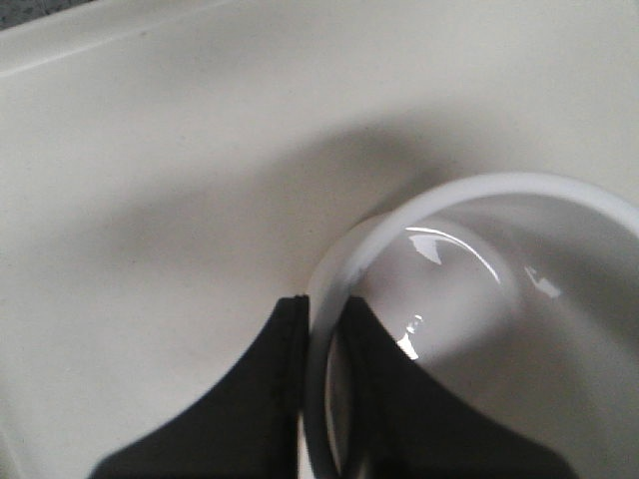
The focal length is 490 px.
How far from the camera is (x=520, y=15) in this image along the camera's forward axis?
0.195 meters

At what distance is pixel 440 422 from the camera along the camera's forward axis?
0.068m

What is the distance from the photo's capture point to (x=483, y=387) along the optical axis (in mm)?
173

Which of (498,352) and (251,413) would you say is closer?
(251,413)

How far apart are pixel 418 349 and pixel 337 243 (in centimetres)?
4.7

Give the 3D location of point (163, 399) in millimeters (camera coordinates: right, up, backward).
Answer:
(-56, -65, -174)

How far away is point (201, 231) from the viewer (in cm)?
17.7

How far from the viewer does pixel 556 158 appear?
197mm

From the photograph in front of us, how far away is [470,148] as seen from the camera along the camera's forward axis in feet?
0.630

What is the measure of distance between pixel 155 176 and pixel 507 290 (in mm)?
131

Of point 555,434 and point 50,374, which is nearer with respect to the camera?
point 555,434

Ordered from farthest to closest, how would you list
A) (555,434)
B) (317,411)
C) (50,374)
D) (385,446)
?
(50,374), (555,434), (317,411), (385,446)

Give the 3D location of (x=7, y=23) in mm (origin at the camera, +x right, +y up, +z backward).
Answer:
(-108, 67, -170)

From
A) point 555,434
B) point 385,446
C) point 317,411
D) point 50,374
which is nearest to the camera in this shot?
point 385,446

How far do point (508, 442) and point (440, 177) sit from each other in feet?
0.449

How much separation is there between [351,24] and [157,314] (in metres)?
0.128

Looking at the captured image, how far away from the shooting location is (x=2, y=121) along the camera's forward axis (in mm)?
167

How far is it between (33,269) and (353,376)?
13.1 centimetres

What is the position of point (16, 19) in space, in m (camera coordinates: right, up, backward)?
(-0.105, 0.069, -0.171)

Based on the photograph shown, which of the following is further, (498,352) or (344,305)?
(498,352)

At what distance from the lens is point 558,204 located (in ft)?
0.380

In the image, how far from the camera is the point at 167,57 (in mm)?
175

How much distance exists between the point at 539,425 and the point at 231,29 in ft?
0.553
